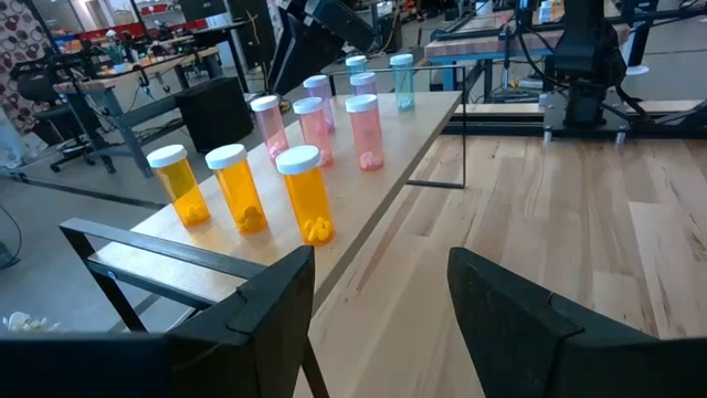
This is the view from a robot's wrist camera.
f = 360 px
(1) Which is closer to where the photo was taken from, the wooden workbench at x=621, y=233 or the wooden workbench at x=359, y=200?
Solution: the wooden workbench at x=359, y=200
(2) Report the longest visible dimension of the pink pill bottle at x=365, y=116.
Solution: around 66 millimetres
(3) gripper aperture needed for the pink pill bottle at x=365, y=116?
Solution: around 24 millimetres
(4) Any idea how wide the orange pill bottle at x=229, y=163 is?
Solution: around 22 millimetres
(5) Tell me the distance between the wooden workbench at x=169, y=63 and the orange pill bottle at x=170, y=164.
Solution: around 3516 millimetres
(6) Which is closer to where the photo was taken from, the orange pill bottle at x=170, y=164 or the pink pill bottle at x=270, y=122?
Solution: the orange pill bottle
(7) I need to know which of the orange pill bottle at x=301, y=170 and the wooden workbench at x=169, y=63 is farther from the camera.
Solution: the wooden workbench
